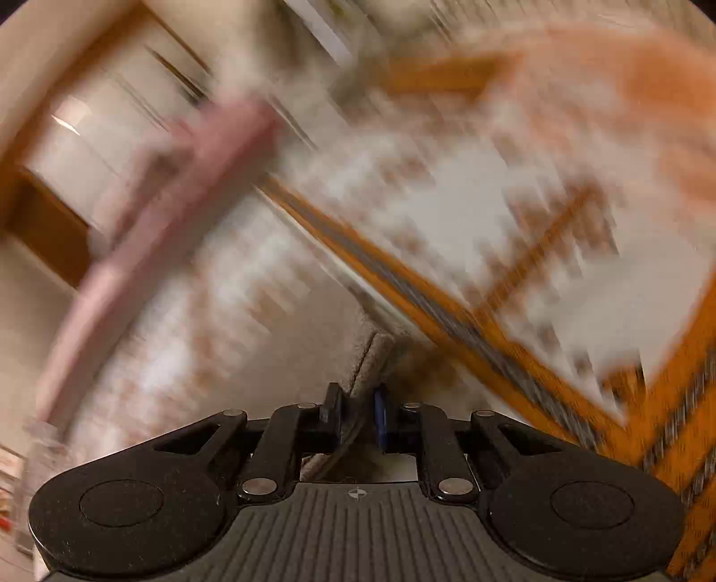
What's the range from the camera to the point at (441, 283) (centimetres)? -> About 23 centimetres
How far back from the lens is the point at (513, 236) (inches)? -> About 8 inches
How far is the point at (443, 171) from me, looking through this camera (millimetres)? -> About 303 millimetres
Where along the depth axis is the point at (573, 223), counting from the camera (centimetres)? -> About 19 centimetres
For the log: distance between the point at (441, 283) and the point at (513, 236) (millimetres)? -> About 63 millimetres
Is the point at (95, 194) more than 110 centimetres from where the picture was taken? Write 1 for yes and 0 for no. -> 1
